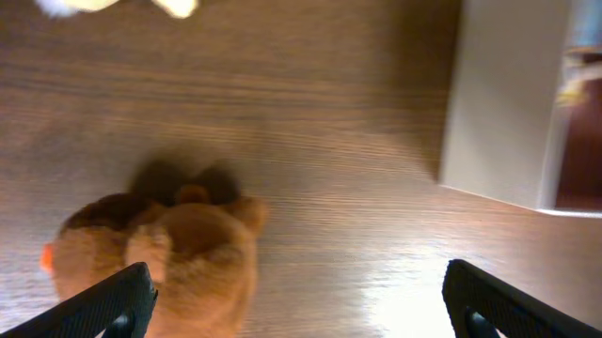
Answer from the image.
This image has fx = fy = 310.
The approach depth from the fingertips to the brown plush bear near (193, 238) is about 2 inches.
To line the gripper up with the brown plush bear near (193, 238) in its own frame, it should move 2 inches left and 1 inch down.
